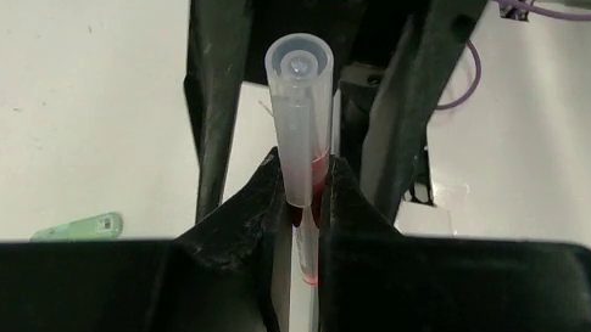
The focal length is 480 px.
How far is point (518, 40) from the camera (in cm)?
75.6
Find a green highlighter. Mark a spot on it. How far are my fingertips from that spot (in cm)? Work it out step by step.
Where the fingertips would meet: at (310, 164), depth ≈ 14.9 cm
Green highlighter: at (101, 228), depth ≈ 48.9 cm
Forward = object depth − fingertip depth = 48.9 − 14.9 = 34.0 cm
Right of the fingertips ≈ -22.9 cm
Down from the fingertips ≈ 10.3 cm
Total distance = √(forward² + right² + down²) = √(34.0² + (-22.9)² + 10.3²) = 42.3 cm
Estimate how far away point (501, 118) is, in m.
0.659
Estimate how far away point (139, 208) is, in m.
0.519
